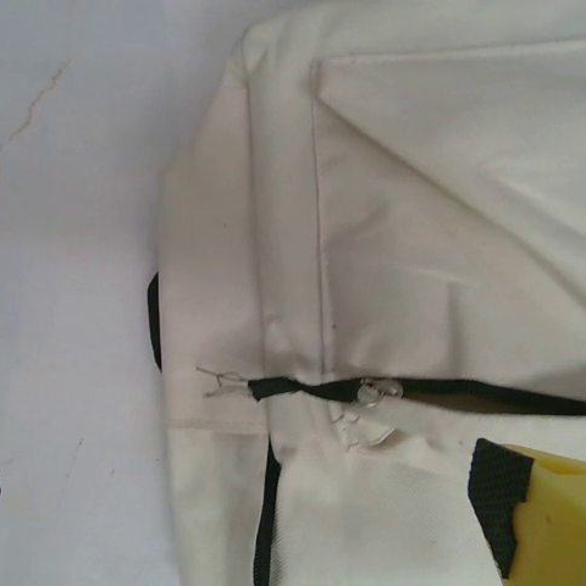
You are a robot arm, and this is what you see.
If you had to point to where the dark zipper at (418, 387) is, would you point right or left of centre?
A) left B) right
B) right
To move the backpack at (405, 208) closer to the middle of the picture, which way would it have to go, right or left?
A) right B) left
B) left
